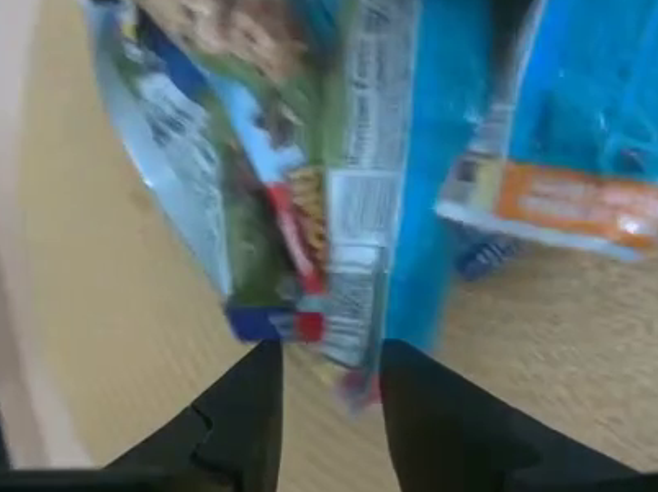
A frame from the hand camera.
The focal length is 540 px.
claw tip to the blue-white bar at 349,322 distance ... 11 millimetres
